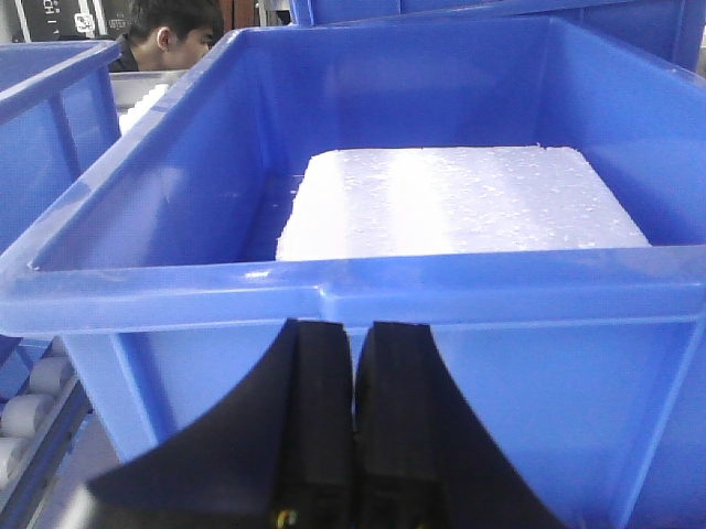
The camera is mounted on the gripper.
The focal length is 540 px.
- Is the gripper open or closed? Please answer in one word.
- Closed
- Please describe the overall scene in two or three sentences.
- A dark gripper is positioned in front of a large blue plastic bin that holds a white, foam-like block. Other blue bins stand nearby, and pale rollers are visible at the lower left. A person with dark hair is partly visible in the background.
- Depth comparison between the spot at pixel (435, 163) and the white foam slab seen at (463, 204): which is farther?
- the spot at pixel (435, 163)
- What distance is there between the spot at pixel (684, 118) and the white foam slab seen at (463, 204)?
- around 145 millimetres
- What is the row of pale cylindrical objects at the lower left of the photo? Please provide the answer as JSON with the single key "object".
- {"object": "conveyor rollers"}
